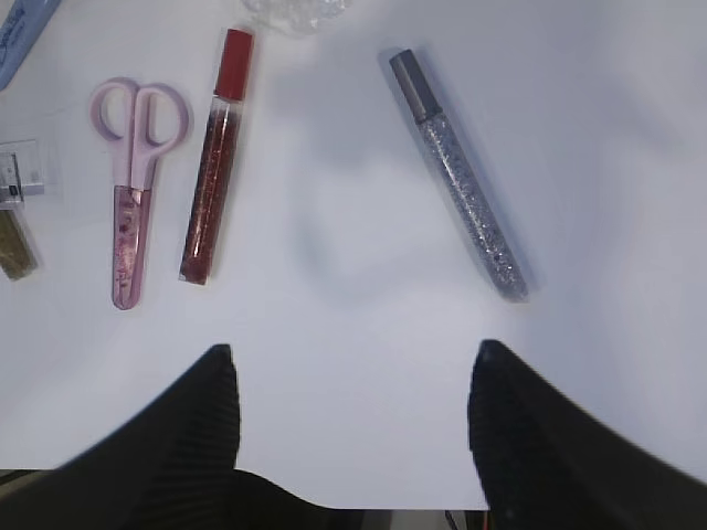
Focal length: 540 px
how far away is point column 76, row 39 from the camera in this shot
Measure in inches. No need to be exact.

Somewhere near 11 in.

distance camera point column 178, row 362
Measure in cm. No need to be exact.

31 cm from the camera.

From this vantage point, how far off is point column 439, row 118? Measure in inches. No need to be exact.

Maybe 10 in.

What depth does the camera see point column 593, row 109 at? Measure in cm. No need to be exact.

25 cm or so.

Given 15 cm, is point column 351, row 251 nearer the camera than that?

No

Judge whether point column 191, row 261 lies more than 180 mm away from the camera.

Yes

